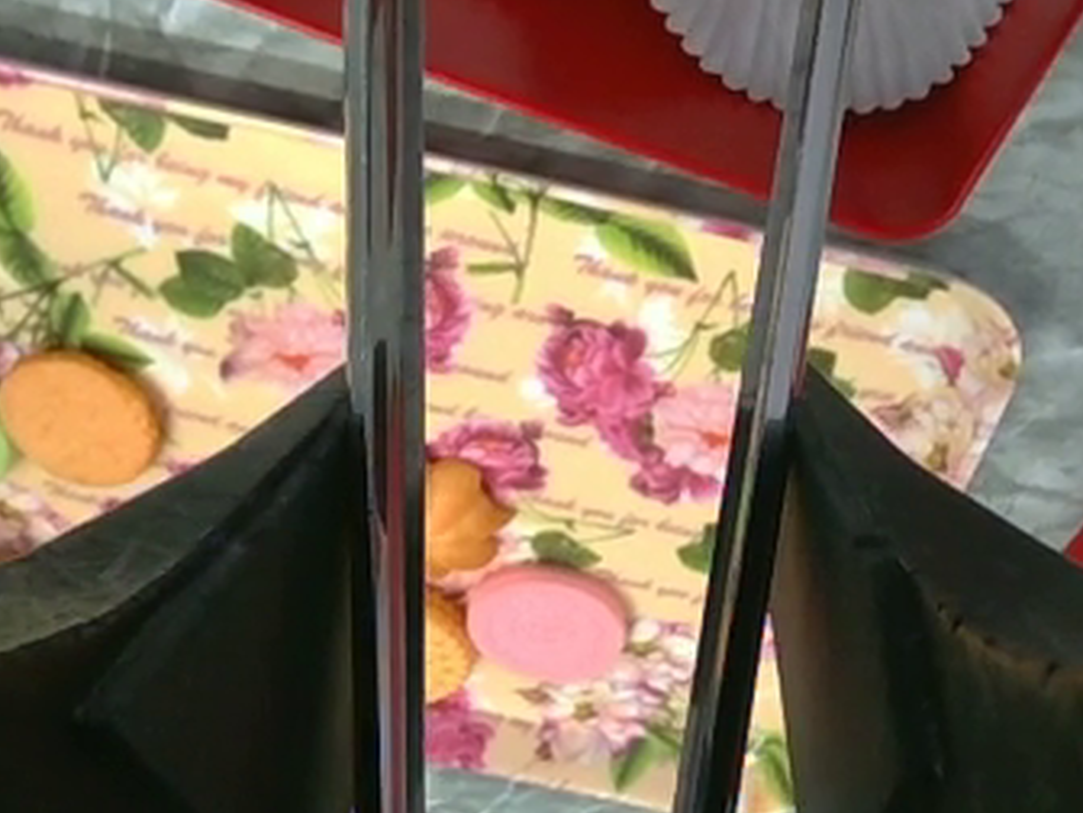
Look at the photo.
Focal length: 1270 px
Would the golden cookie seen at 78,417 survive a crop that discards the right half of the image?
yes

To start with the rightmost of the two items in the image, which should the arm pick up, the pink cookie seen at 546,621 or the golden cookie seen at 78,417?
the pink cookie

